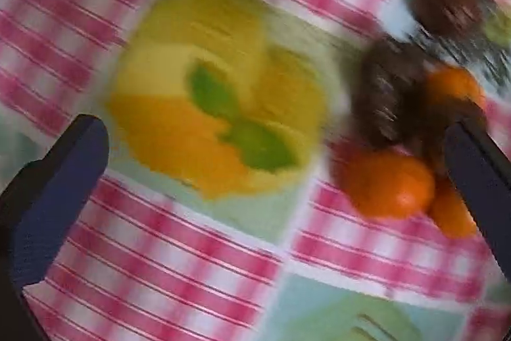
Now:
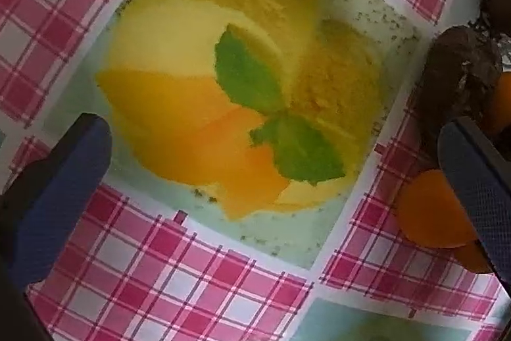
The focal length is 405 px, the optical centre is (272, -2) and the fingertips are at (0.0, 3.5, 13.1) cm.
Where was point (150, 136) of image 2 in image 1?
[144, 141]
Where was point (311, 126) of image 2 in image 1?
[265, 127]
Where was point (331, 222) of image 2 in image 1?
[291, 203]
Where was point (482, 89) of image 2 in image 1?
[403, 84]
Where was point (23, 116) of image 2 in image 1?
[56, 134]
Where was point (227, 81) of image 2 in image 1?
[196, 99]
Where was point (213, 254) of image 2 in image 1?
[197, 231]
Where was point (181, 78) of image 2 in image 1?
[163, 98]
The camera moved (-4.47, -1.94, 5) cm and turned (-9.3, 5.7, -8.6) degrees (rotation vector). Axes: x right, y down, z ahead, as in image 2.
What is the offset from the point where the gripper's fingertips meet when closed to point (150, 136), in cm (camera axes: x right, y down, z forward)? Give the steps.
Same point in image 1: (144, 141)
Lens distortion: large, but it has little effect on this depth
Without the rotation = (144, 141) rotated by (9.3, -5.7, 8.6) degrees = (89, 51)
Parallax in y = 51 - 136 = -85 px
Pixels from centre = 51 - (-2) = 53 px
Depth = (focal length * move down - pixels from centre * move ahead) / parallax = (405 * (-1.94) - 53 * 5) / (-85) = (-785.7 - 265) / (-85) = -1050.7 / (-85) = 12.4 cm
Right of the camera ≈ -4.0 cm
Down from the camera ≈ 4.5 cm
From the fingertips = (right, down, depth) - fingertips = (-4.0, 4.5, 12.4) - (0.0, 3.5, 13.1) = (-4.0, 1.0, -0.7) cm
If I closed now, would that point be between the fingertips? maybe
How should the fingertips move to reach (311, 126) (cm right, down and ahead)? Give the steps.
Same point in image 1: (265, 127)
Lens distortion: small
Without the rotation = (265, 127) rotated by (9.3, -5.7, 8.6) degrees = (212, 53)
Parallax in x = 212 - 311 = -99 px
Pixels from centre = 212 - 272 = -60 px
Depth = (focal length * move right - pixels from centre * move ahead) / parallax = (405 * (-4.47) - (-60) * 5) / (-99) = (-1810.35 - (-300)) / (-99) = -1510.35 / (-99) = 15.3 cm
Right of the camera ≈ 1.5 cm
Down from the camera ≈ 5.0 cm
From the fingertips = (right, down, depth) - fingertips = (1.5, 5.0, 15.3) - (0.0, 3.5, 13.1) = (1.5, 1.5, 2.2) cm
If I closed now, would that point be between the fingertips? no
